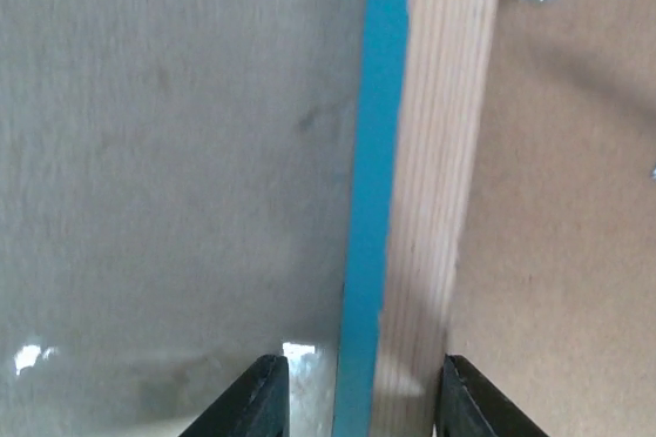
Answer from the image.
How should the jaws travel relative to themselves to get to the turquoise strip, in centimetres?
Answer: 0.3 cm to the right / 6.6 cm up / 0.8 cm forward
